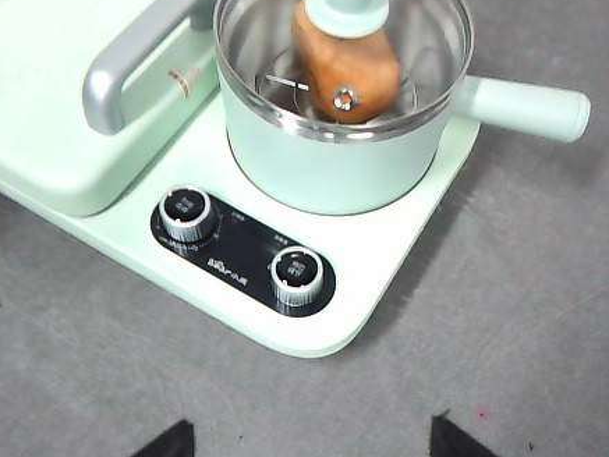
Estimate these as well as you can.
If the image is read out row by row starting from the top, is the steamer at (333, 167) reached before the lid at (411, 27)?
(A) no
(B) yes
A

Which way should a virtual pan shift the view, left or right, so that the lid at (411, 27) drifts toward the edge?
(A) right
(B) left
B

